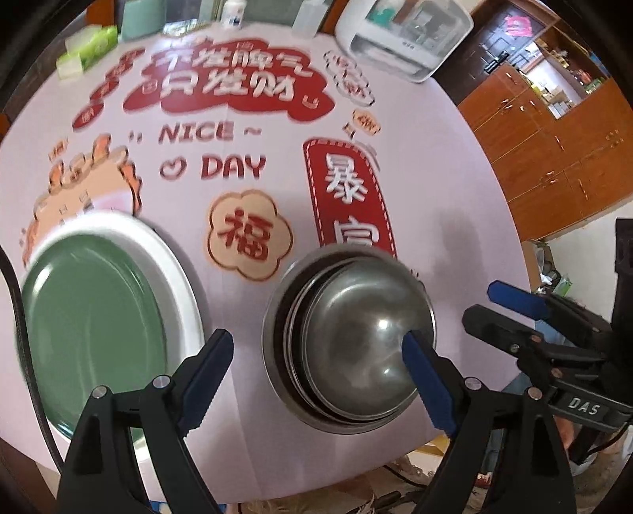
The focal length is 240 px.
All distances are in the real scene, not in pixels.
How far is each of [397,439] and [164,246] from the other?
0.305m

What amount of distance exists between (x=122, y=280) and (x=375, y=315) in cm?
19.0

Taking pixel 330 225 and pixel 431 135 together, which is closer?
pixel 330 225

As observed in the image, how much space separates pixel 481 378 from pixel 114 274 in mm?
464

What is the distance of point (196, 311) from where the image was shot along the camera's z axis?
171 mm

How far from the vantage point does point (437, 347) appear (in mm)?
262

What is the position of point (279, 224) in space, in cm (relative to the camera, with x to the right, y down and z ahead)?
(-3.4, -4.3, 23.4)

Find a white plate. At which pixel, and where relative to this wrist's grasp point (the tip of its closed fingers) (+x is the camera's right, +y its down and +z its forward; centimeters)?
[174, 276], offset (-11.1, -2.8, 4.0)

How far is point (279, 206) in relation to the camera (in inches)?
9.43

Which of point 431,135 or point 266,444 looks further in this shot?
point 431,135

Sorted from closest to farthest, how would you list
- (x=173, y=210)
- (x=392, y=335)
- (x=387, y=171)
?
(x=392, y=335)
(x=173, y=210)
(x=387, y=171)

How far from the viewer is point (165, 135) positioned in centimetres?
21.6

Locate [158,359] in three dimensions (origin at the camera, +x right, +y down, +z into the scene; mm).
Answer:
(-108, 63, 134)

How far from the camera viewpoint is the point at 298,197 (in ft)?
0.819

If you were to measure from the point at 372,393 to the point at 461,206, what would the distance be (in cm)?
35.6

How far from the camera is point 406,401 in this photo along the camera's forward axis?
6.19 inches

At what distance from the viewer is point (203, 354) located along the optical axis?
9.0 cm

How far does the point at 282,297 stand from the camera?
0.160 m

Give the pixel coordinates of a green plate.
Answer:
(91, 328)
